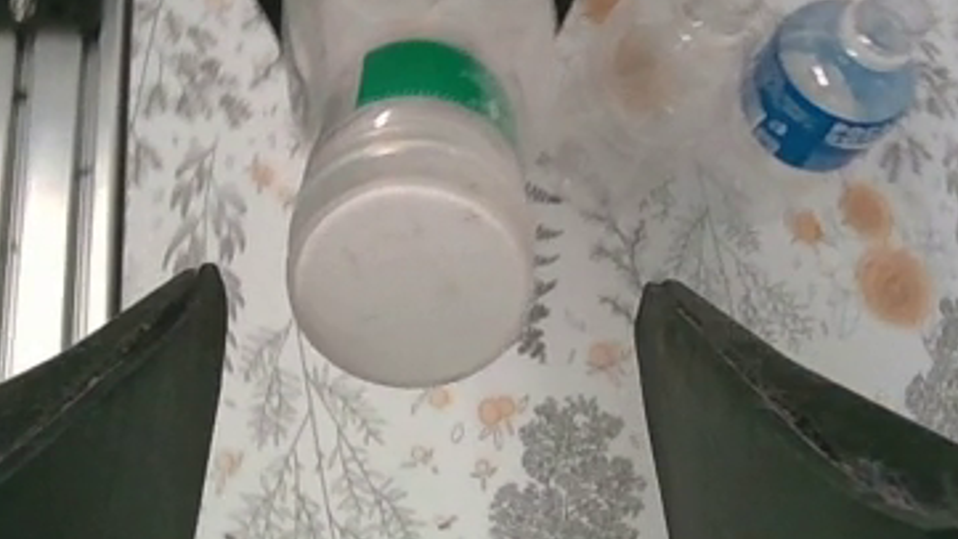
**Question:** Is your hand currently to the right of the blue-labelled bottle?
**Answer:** No.

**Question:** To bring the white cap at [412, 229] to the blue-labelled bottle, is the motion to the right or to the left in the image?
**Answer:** Right.

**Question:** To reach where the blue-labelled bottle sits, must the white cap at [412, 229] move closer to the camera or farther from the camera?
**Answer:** Farther.

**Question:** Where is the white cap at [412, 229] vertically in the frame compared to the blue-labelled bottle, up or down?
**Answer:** Down.

